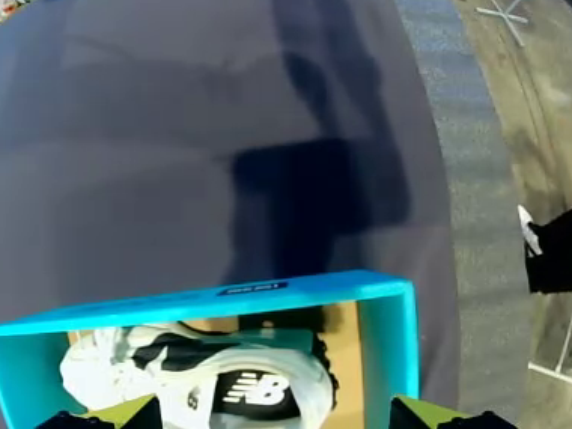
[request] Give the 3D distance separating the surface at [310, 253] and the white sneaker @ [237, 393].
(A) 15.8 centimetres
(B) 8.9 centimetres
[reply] (A) 15.8 centimetres
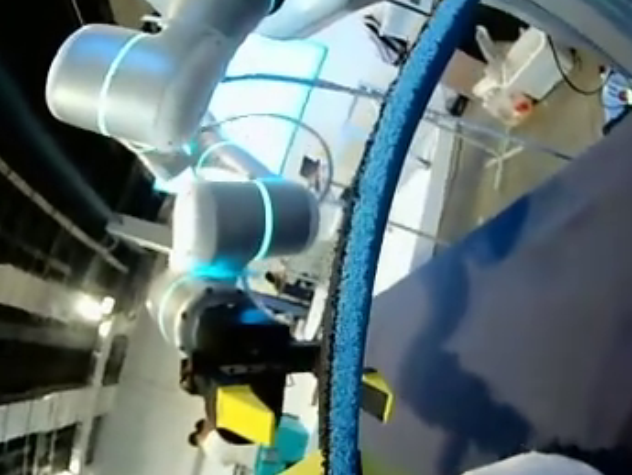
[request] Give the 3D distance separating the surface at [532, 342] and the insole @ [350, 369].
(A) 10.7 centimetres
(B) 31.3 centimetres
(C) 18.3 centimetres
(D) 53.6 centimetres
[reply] (B) 31.3 centimetres
